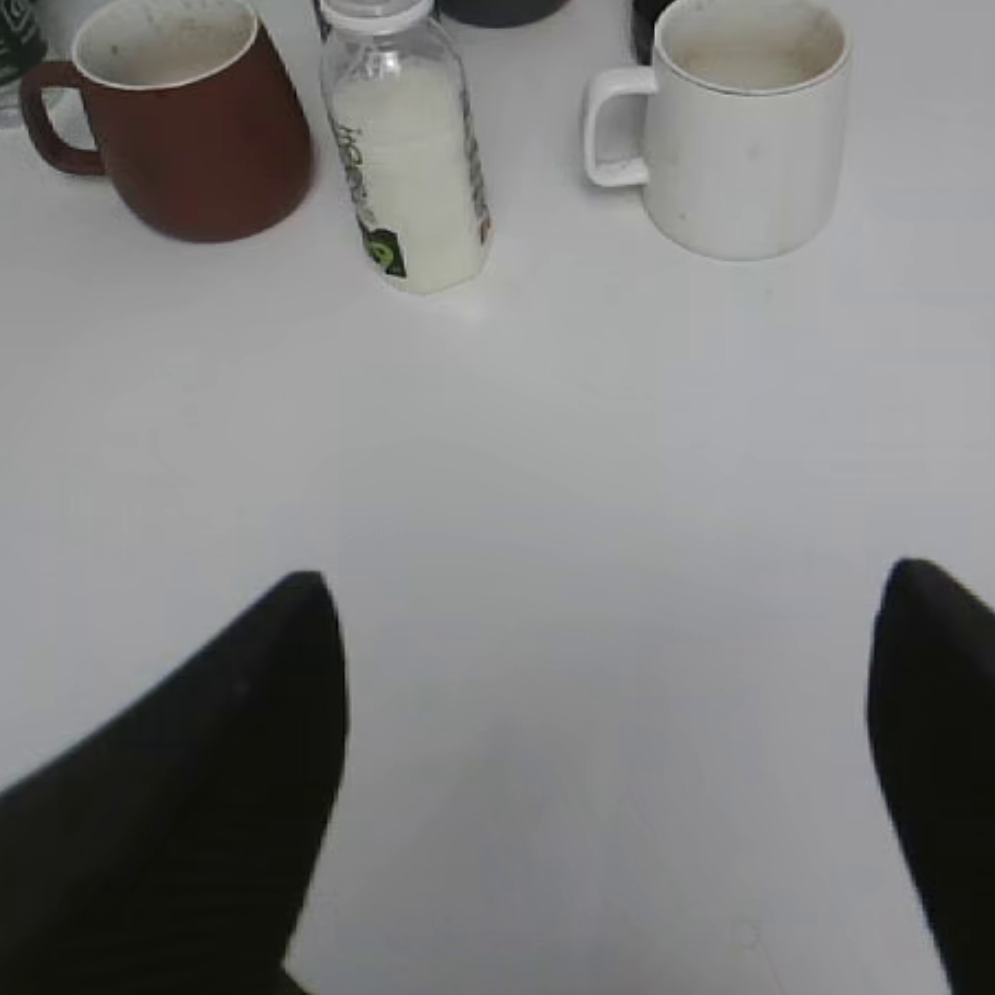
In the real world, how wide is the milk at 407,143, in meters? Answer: 0.051
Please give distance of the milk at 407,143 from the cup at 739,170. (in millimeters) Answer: 133
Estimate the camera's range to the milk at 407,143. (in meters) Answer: 0.403
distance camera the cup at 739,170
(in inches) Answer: 17.4
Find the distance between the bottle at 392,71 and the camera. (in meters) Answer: 0.387
